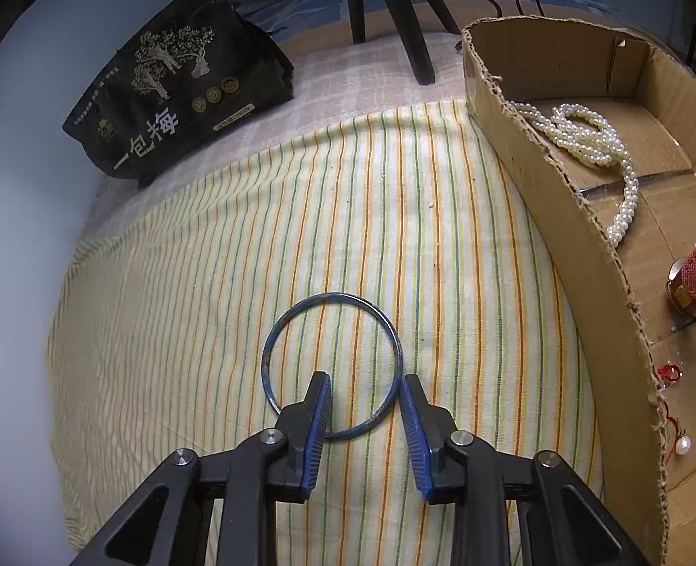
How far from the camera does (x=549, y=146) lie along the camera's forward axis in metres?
0.124

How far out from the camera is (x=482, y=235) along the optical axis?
0.130 meters

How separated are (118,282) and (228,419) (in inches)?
7.89

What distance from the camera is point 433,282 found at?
0.131 m

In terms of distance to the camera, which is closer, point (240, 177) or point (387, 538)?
point (387, 538)

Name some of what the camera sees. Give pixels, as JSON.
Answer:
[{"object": "blue bangle", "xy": [331, 363]}]

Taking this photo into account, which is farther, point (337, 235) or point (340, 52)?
point (340, 52)

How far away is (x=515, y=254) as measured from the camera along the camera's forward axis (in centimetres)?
12.1

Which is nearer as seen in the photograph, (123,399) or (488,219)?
(488,219)

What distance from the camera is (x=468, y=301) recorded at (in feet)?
0.401

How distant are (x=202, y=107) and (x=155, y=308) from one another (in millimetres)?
186

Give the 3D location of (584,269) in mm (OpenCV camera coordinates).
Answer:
(75, -6, 74)

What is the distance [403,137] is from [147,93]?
24.6 cm

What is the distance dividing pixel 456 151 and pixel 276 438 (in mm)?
161

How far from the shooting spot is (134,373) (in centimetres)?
18.6

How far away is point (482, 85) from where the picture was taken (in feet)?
0.310

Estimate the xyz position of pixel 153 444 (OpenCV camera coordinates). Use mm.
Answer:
(-143, 113, 159)

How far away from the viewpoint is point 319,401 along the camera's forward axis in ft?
0.325
